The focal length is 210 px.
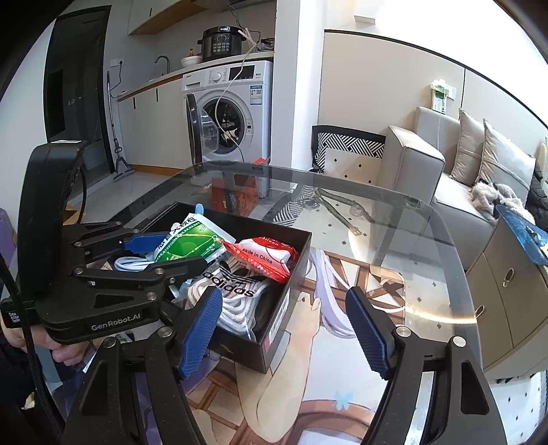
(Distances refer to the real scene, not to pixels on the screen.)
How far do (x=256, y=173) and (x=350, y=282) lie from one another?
0.403 metres

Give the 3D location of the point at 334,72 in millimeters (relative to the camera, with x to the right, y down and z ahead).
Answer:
(347, -1148, 1099)

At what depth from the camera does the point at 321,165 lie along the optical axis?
1543 millimetres

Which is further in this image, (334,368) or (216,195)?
(216,195)

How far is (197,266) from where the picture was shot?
16.5 centimetres

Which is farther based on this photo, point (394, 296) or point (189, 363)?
point (394, 296)

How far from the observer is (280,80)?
83.5 centimetres

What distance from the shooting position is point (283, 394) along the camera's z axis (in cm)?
14.4

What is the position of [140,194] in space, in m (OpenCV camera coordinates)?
(-1.136, -0.342, 1.366)

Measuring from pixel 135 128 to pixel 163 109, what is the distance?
1.700 ft

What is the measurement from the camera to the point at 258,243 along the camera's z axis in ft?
0.587

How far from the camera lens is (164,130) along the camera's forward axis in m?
1.355

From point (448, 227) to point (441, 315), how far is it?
73.3 cm

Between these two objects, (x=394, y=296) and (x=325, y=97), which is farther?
(x=325, y=97)

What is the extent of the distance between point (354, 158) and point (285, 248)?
146.4cm

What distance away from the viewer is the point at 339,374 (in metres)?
0.158

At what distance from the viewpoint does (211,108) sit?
100.6cm

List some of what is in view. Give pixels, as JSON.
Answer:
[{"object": "glass table", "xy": [428, 274]}]
